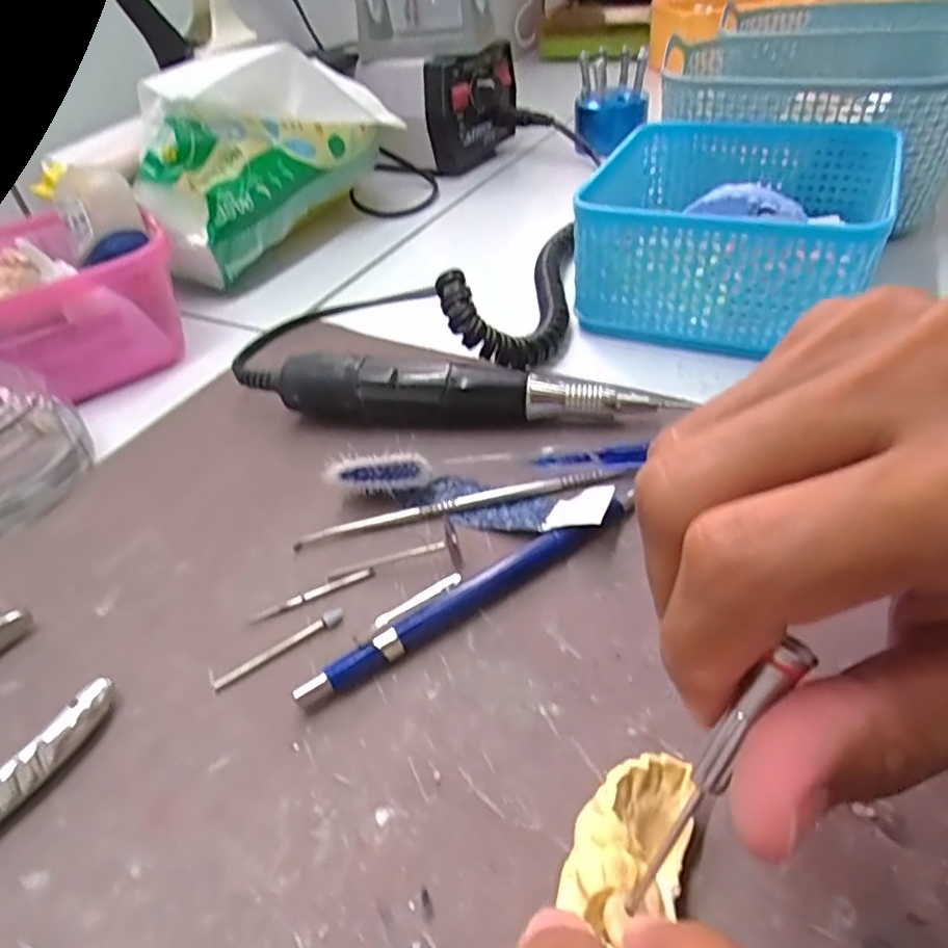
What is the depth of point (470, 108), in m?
0.505
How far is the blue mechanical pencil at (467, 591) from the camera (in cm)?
20.5
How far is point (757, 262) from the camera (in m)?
0.294
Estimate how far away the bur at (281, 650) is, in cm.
19.9
